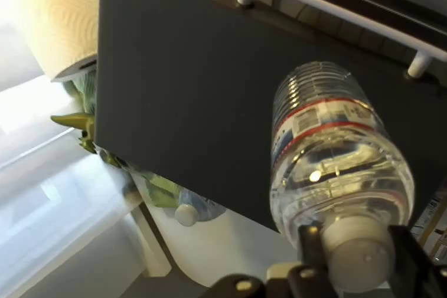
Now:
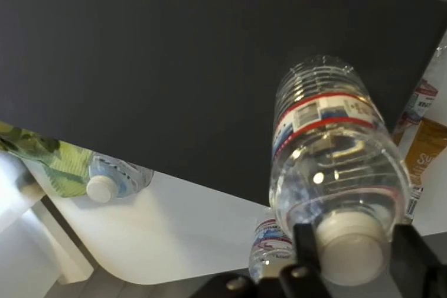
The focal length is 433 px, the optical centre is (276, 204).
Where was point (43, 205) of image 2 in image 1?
[140, 211]
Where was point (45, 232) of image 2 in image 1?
[138, 232]
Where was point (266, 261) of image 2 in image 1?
hidden
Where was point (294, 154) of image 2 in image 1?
moved
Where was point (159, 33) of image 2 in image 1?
[244, 110]
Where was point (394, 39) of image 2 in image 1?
[428, 136]
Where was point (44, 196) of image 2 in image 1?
[142, 203]
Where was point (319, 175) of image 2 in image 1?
moved
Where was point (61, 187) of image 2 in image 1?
[156, 199]
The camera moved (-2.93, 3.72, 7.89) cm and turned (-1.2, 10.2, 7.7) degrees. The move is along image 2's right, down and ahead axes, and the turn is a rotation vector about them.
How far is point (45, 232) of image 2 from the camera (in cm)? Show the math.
Same point in image 1: (138, 232)
Lens distortion: small
Corrected for the turn = (138, 232) rotated by (1.2, -10.2, -7.7) degrees = (52, 250)
Shift in y = 250 - 232 = 18 px
Pixels from centre = 250 - 204 = 46 px
Depth = (focal length × move down - pixels from centre × move ahead) / shift = (433 × 3.72 - 46 × 7.89) / 18 = (1610.76 - 362.94) / 18 = 1247.82 / 18 = 69.3 cm
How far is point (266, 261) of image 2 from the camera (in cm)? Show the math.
Same point in image 1: hidden, so can't triangulate
Estimated depth ≈ 49.9 cm
